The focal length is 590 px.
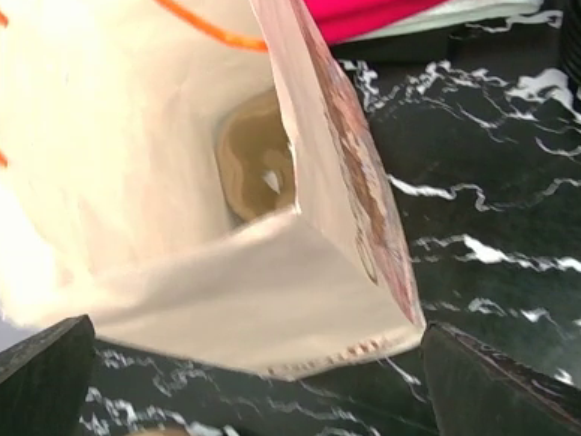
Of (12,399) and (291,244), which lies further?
(291,244)

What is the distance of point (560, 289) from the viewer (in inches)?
15.00

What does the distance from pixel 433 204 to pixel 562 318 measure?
0.380 feet

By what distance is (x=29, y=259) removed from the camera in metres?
0.208

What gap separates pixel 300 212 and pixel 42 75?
172 mm

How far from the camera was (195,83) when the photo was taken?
414mm

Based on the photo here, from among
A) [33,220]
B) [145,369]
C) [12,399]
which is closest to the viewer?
[12,399]

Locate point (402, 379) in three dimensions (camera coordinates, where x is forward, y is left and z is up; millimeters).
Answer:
(401, -77, -112)

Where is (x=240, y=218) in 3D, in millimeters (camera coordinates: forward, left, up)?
(457, 40, -1)

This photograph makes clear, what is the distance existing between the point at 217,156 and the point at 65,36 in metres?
0.172

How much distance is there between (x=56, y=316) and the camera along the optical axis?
0.194m

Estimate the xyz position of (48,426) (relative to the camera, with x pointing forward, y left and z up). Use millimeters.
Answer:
(116, 50, -43)

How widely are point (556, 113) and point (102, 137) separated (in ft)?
1.001

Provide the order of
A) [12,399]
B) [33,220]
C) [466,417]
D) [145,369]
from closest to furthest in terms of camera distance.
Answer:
[12,399], [466,417], [33,220], [145,369]

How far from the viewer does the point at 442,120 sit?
0.448m

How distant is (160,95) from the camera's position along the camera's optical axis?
384 mm

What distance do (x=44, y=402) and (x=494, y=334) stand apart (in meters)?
0.333

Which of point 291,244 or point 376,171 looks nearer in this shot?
point 291,244

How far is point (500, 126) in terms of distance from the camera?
1.410 ft

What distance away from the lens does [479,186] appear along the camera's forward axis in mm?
422

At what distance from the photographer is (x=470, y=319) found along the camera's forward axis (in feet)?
1.300

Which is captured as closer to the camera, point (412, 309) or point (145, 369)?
point (412, 309)

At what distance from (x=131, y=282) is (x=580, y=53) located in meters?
0.324
